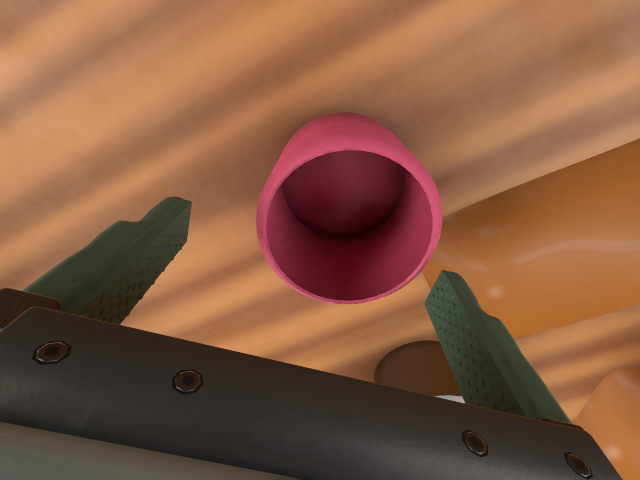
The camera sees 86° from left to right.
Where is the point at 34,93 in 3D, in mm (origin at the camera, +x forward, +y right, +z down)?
(193, -160, -82)

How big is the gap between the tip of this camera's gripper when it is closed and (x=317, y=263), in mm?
39

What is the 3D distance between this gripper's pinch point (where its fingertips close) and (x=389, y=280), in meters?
0.04

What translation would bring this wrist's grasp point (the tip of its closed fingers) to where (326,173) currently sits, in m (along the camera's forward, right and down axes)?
(0.054, 0.006, -0.047)

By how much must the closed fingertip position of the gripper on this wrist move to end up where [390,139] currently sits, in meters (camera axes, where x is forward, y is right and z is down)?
(-0.013, 0.030, -0.047)

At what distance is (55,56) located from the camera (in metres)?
0.18

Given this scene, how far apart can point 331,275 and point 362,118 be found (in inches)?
3.27

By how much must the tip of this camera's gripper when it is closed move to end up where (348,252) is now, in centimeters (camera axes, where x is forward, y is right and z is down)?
(5.5, 1.9, 0.1)

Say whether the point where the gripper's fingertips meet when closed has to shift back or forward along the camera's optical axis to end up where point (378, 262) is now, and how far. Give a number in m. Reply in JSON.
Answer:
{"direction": "forward", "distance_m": 0.035}

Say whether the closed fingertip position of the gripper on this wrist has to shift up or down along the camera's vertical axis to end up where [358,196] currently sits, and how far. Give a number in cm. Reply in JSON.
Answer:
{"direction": "up", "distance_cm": 3.4}

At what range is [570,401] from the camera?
0.965ft

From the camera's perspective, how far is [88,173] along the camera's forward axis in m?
0.21

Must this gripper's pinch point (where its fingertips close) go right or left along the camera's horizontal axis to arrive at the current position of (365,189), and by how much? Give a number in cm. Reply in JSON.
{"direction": "right", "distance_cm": 2.9}

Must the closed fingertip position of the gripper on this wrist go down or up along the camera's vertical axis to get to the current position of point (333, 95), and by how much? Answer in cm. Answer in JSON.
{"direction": "up", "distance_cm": 8.6}

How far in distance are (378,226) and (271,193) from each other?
0.10 metres

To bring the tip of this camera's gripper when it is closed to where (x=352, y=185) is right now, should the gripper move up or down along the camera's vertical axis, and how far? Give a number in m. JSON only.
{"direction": "up", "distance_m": 0.040}

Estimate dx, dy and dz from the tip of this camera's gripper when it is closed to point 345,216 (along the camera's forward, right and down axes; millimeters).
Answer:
(66, 18, -22)

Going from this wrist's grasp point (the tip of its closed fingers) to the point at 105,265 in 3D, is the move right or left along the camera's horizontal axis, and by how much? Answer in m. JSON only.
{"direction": "left", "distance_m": 0.055}

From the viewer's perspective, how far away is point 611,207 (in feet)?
0.63

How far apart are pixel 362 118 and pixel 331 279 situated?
0.09 m
